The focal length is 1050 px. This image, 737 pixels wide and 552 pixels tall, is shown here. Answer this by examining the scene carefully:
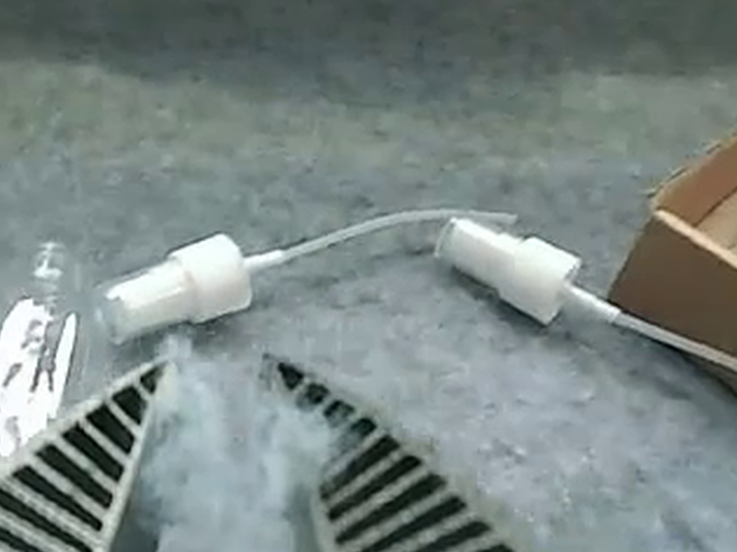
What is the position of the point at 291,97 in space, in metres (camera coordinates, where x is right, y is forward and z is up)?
(-0.029, 0.399, 0.068)

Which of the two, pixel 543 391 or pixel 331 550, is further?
pixel 543 391

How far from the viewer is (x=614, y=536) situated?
28.9 centimetres

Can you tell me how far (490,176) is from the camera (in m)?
0.391

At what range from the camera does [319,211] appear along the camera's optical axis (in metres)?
0.355

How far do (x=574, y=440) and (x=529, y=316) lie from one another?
46mm

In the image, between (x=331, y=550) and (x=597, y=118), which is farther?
(x=597, y=118)

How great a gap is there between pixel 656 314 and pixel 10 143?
8.54 inches

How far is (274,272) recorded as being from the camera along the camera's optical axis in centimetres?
33.1

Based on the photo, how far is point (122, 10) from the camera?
0.415 meters

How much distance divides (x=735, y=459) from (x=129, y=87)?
0.235 meters

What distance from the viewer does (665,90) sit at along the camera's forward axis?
462 millimetres

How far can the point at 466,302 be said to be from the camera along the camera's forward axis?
0.340 metres

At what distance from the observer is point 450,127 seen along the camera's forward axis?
407 mm

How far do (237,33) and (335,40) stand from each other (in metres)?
0.042

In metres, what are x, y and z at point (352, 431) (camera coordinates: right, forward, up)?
(-0.002, 0.117, -0.017)

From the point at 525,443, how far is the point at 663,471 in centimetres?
3.9

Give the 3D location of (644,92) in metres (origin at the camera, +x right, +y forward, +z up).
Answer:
(0.115, 0.456, 0.078)

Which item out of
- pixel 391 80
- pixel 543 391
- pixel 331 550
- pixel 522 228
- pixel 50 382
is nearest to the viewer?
pixel 331 550

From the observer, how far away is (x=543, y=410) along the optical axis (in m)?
0.314

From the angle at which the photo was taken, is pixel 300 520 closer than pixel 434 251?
Yes

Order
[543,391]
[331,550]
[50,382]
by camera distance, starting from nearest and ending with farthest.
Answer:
[331,550] < [50,382] < [543,391]

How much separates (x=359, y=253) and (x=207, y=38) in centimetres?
12.7
